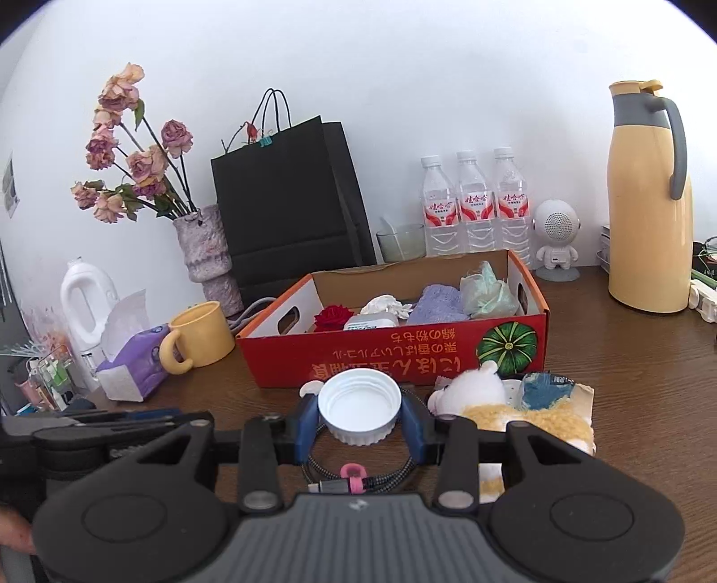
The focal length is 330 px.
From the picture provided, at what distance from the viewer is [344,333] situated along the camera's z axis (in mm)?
317

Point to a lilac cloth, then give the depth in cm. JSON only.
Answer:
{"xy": [437, 305], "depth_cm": 43.8}

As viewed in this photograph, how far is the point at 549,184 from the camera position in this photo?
1.583 feet

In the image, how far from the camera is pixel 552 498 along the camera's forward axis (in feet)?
0.166

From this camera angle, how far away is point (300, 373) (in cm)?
35.8

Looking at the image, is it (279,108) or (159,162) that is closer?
(159,162)

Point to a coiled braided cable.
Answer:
(359, 482)

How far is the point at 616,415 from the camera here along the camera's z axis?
212 millimetres

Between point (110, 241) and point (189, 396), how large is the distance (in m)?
0.822

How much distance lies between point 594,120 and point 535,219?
239mm

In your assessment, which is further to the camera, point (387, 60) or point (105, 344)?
point (387, 60)

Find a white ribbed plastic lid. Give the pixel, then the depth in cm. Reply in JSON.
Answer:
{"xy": [360, 411], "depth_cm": 13.0}

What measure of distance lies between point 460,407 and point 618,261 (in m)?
0.357

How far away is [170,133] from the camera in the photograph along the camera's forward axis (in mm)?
450

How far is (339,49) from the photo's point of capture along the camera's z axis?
0.468 meters

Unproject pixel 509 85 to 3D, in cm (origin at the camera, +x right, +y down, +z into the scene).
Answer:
(25.9, -41.0, 42.3)

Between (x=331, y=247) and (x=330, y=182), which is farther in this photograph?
(x=331, y=247)

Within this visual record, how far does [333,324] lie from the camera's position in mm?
464

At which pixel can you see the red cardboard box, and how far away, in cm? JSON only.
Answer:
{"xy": [359, 359], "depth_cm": 32.8}

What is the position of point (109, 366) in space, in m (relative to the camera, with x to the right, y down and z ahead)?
(-0.376, 0.064, 0.395)

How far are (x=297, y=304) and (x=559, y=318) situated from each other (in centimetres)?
37.2
